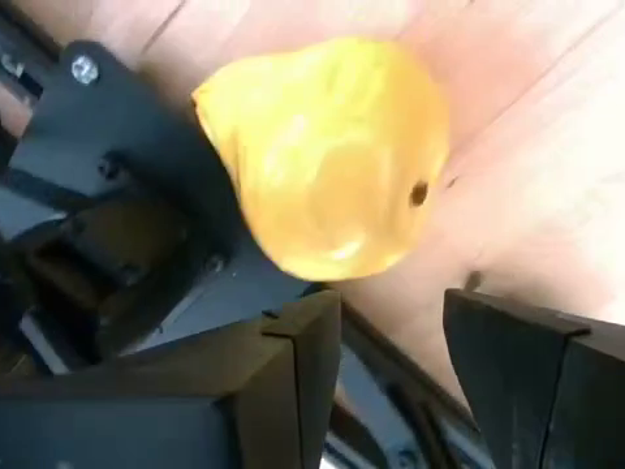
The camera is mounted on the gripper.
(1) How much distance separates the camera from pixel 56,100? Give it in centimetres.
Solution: 15.9 centimetres
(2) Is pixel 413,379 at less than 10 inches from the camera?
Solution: yes
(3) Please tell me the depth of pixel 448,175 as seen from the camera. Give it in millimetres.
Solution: 163 millimetres
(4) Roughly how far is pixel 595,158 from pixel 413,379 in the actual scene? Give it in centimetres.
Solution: 11.6 centimetres
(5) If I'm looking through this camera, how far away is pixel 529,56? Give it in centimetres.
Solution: 13.6 centimetres
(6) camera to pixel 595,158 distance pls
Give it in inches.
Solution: 5.6 inches
